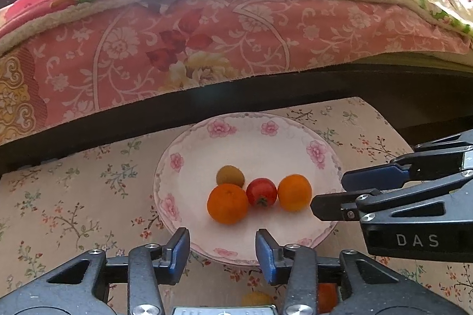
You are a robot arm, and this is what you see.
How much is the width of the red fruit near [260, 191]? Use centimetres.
About 2.8 centimetres
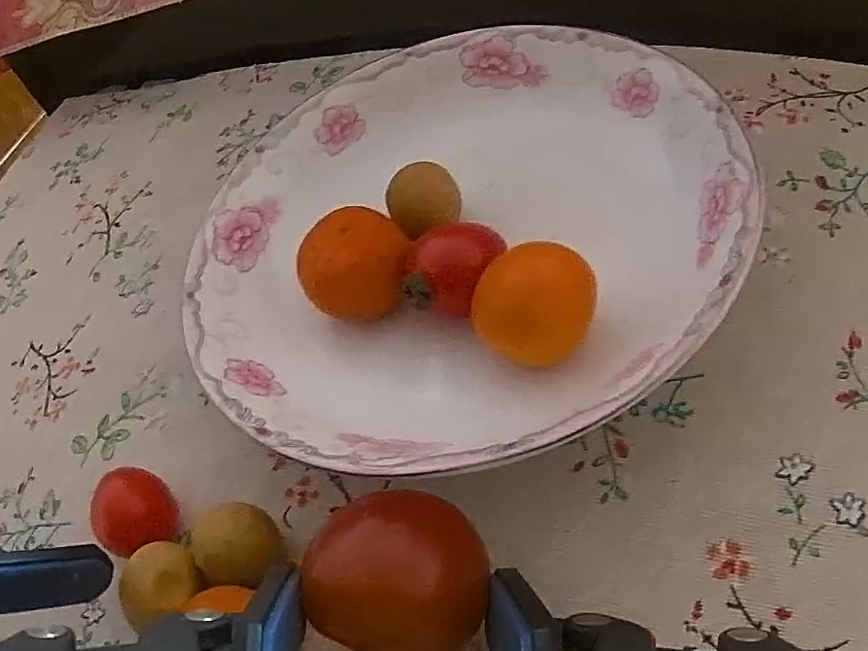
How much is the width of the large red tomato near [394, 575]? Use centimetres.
About 3.5 centimetres
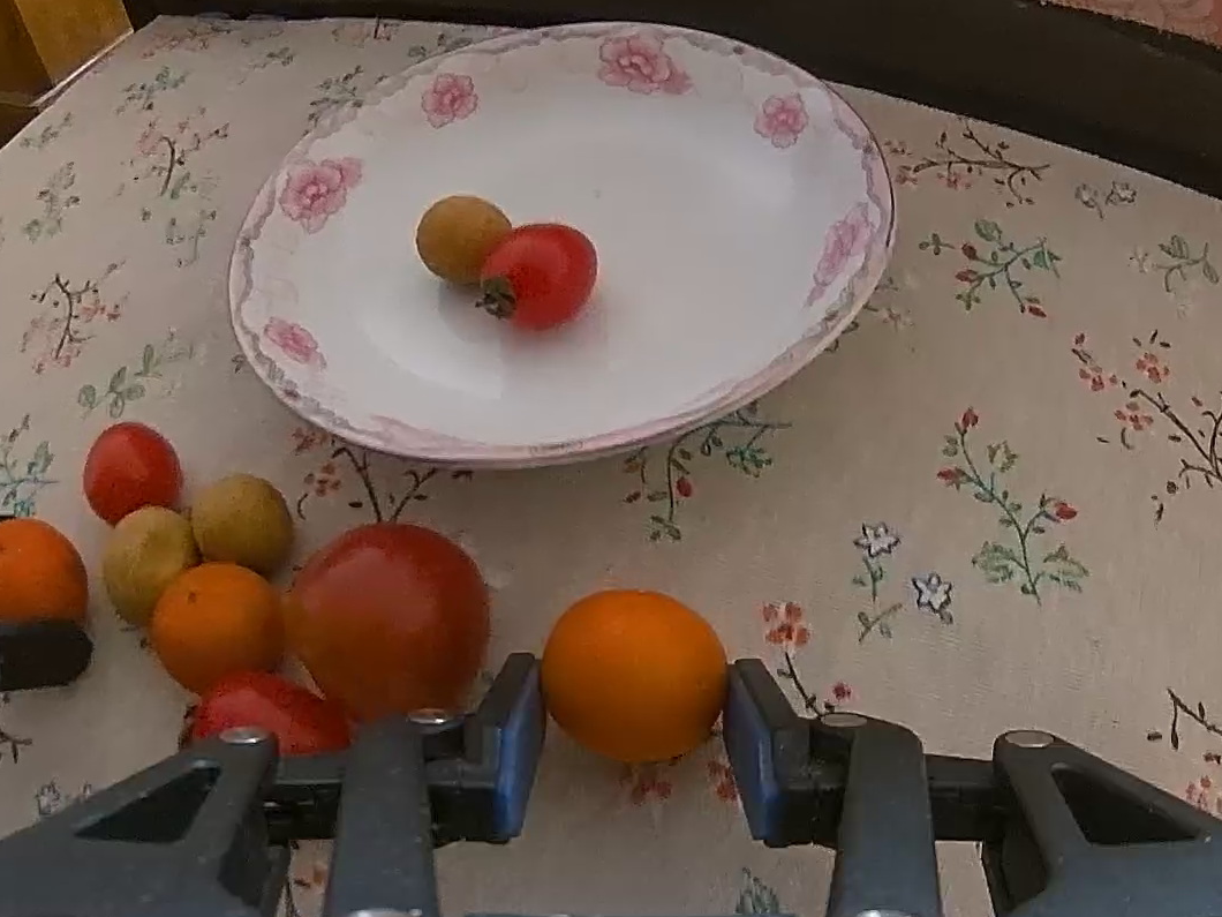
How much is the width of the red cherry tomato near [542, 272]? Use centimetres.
About 2.9 centimetres
